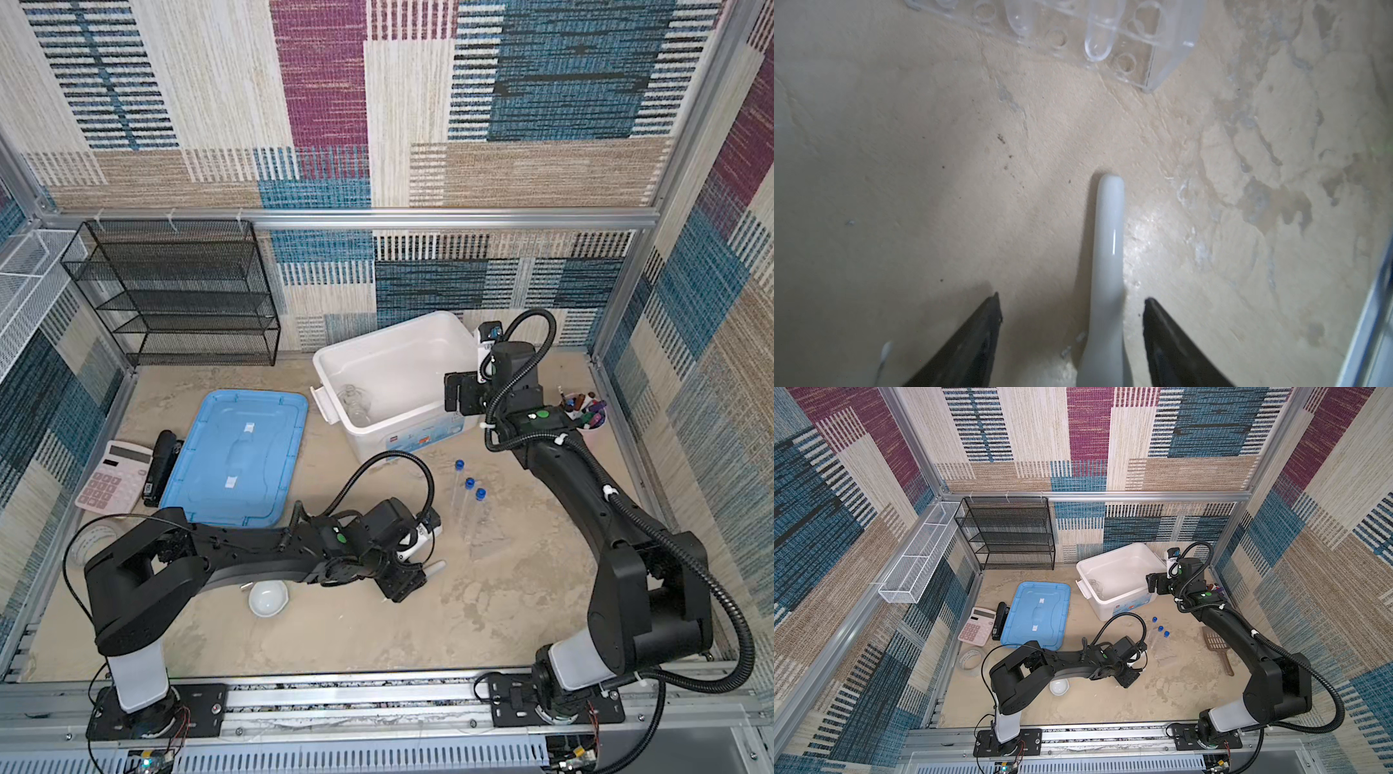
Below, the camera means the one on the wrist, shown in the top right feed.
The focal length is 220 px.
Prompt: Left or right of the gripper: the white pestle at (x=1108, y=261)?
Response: right

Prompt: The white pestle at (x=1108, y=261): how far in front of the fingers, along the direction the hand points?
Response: 1.3 centimeters

